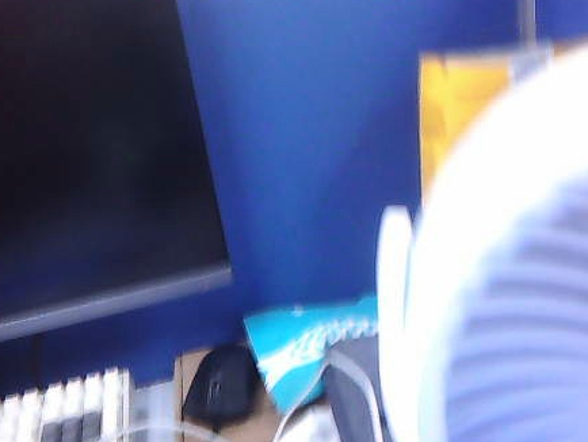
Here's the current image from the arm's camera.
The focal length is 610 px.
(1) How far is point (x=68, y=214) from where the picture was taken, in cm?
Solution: 49.6 centimetres
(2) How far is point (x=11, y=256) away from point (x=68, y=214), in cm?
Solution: 5.7 centimetres
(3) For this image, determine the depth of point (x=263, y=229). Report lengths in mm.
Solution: 674 millimetres
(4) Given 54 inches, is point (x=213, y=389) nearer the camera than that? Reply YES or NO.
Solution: YES
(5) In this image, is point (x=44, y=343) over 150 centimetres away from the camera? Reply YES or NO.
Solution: NO
